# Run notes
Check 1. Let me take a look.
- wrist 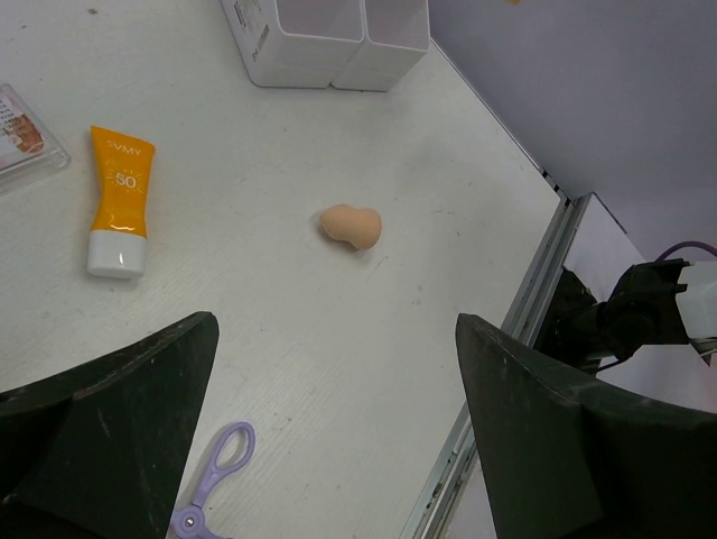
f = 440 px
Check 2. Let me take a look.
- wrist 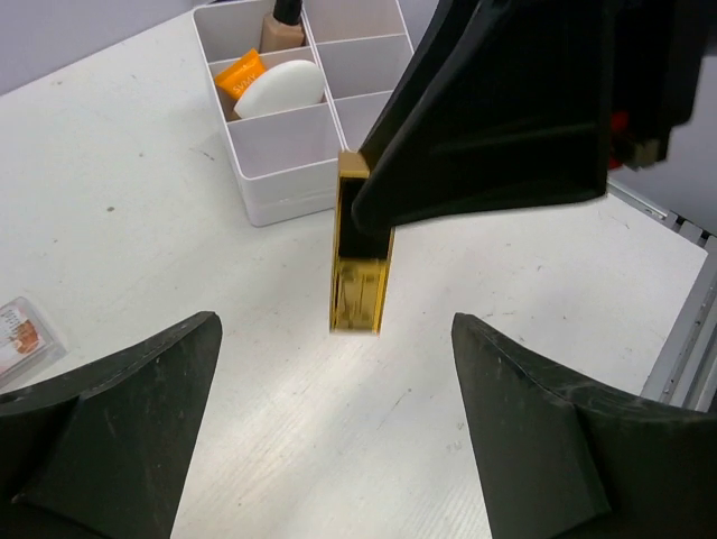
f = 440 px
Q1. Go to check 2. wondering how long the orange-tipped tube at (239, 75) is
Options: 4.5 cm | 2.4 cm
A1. 4.5 cm

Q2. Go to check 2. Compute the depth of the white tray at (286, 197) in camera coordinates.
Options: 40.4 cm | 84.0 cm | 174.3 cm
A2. 40.4 cm

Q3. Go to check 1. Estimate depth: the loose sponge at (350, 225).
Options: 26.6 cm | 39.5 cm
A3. 39.5 cm

